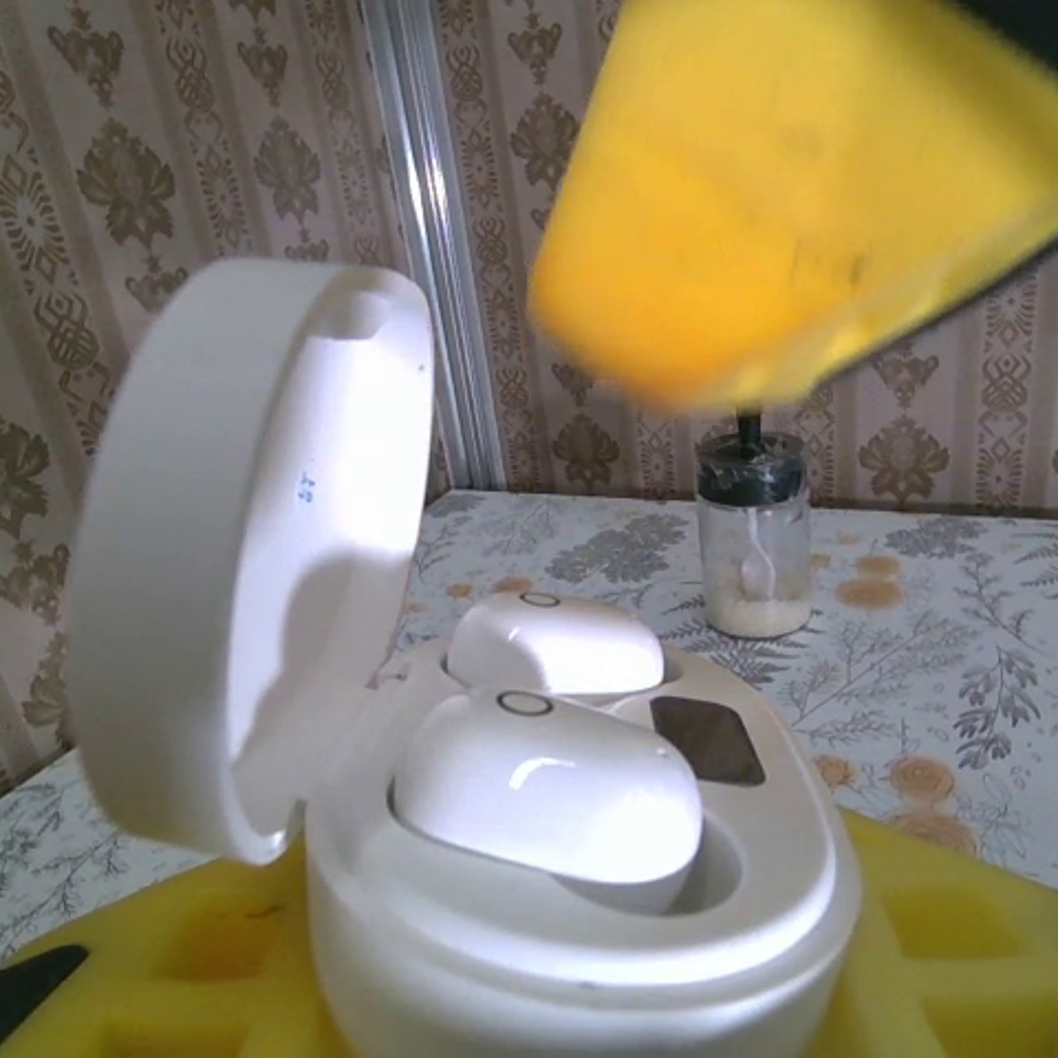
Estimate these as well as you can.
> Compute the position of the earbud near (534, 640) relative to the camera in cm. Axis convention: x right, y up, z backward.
(-0.3, -1.0, -7.9)
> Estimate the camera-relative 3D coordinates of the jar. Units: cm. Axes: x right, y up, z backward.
(10.2, 1.6, -47.4)
